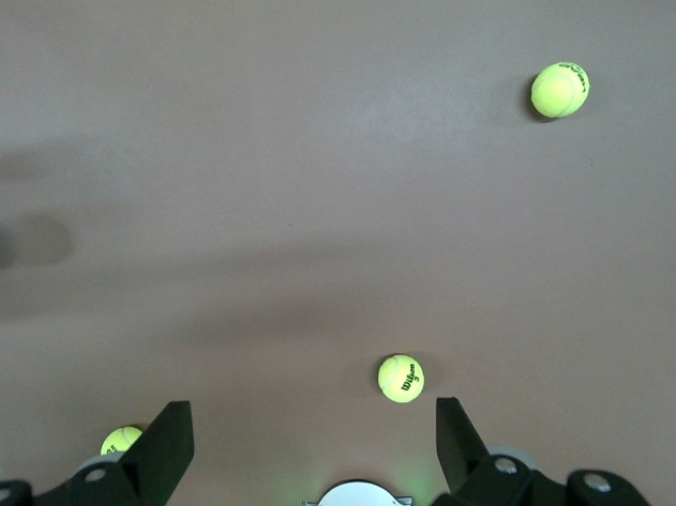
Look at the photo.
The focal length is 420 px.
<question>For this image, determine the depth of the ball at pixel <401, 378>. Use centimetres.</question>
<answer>Somewhere near 59.8 centimetres.</answer>
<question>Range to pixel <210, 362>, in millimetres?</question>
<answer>Roughly 669 millimetres from the viewpoint.</answer>
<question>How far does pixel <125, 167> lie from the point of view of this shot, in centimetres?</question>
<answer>61.1 centimetres or so.</answer>
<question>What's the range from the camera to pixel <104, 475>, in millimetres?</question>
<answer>Pixel <104, 475> sits about 104 millimetres away.</answer>
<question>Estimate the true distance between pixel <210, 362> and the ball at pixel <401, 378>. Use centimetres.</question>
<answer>~30.6 centimetres</answer>
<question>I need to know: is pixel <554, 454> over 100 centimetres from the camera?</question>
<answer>no</answer>
